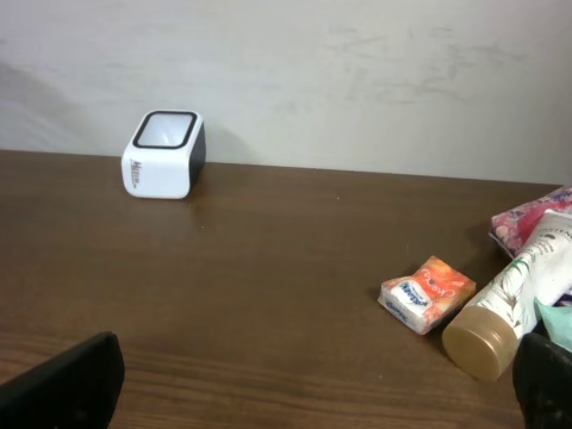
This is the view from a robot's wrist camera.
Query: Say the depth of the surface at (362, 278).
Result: 0.392 meters
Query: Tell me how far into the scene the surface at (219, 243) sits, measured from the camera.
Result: 0.446 meters
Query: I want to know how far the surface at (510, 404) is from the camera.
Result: 0.265 meters
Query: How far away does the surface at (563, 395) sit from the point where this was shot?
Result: 0.072 meters
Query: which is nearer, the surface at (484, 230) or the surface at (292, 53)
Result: the surface at (484, 230)
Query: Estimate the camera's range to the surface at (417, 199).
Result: 0.540 meters
